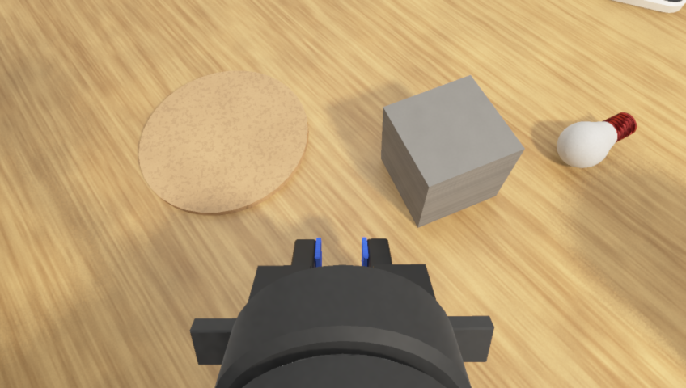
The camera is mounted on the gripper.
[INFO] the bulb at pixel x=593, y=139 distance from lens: 21.1 cm
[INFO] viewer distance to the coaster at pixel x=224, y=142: 24.9 cm
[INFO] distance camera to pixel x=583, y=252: 21.0 cm
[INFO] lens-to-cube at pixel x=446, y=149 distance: 18.6 cm
